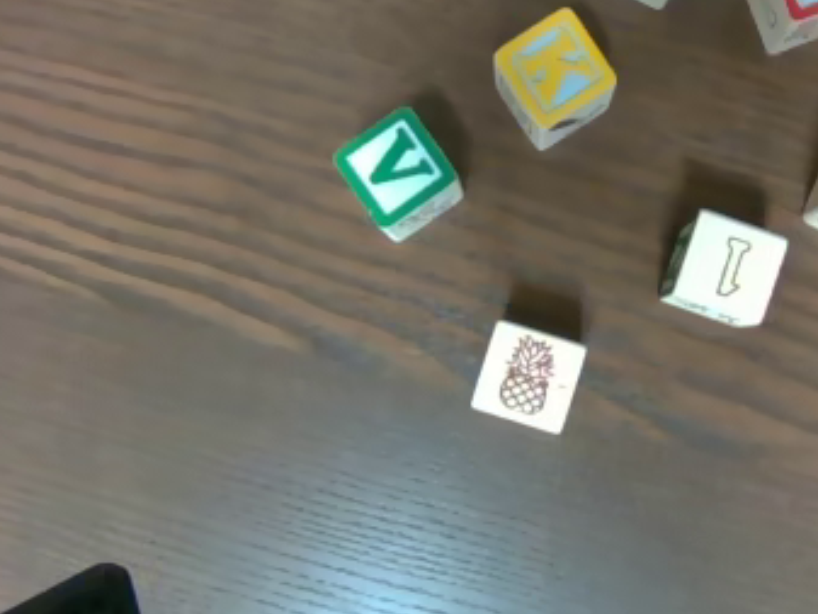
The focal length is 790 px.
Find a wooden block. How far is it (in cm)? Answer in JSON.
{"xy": [396, 171], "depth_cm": 25.3}
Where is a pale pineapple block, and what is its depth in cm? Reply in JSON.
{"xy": [530, 370], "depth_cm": 25.2}
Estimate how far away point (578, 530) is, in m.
0.282
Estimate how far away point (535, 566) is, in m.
0.282
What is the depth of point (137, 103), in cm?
28.5
